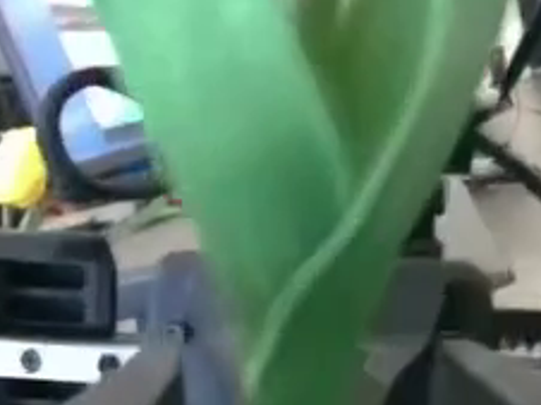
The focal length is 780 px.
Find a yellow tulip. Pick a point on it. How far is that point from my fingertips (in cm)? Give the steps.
Where the fingertips would meet: pixel (318, 370), depth: about 11.0 cm
Yellow tulip: pixel (13, 183), depth: about 42.2 cm
Forward = object depth - fingertip depth = 42.2 - 11.0 = 31.2 cm
Right of the fingertips: about -13.7 cm
Down from the fingertips: about -4.7 cm
Distance = sqrt(forward^2 + right^2 + down^2) = sqrt(31.2^2 + (-13.7)^2 + (-4.7)^2) = 34.4 cm
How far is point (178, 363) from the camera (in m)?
0.098
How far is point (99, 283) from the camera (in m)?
0.191
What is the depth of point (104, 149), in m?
0.960
